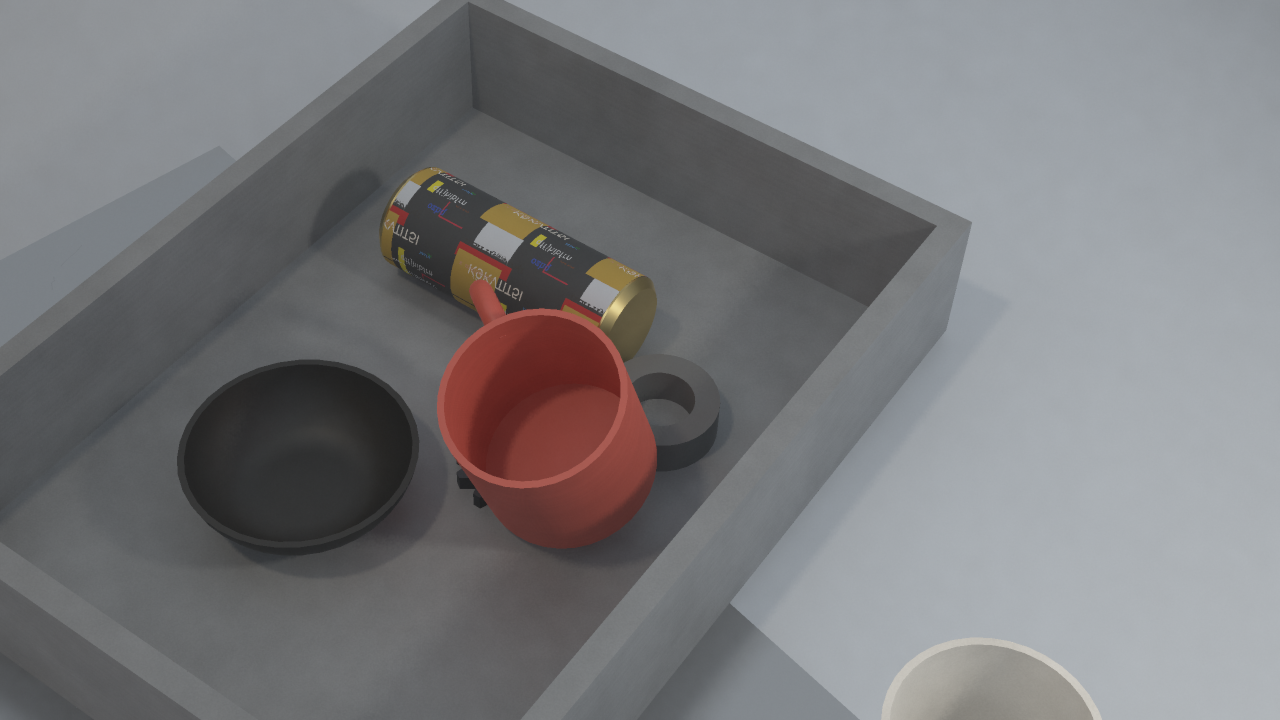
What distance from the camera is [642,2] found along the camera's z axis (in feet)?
3.515

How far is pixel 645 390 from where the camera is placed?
2.811ft

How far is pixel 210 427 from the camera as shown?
813 mm

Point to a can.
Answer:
[511, 256]

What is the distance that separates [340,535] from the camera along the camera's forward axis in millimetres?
766

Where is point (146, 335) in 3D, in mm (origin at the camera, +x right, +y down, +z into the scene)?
(-228, -11, 839)

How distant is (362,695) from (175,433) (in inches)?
6.64

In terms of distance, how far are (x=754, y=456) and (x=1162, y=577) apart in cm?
20.4

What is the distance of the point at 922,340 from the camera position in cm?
87.1

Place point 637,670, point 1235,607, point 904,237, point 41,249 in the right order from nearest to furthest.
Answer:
point 637,670 < point 1235,607 < point 904,237 < point 41,249

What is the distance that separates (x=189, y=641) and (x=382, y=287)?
21.6 centimetres

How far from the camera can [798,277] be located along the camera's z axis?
92.0cm

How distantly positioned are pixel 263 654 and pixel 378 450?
4.33 inches

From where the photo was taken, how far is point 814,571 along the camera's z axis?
0.808 metres

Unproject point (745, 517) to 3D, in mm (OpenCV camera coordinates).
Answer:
(44, 65, 751)

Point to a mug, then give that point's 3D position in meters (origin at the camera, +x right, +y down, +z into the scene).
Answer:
[547,424], at (-0.042, 0.029, 0.818)

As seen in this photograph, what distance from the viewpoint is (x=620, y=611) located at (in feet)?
2.293

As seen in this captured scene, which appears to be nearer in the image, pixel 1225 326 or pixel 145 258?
pixel 145 258

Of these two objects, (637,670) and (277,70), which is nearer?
(637,670)
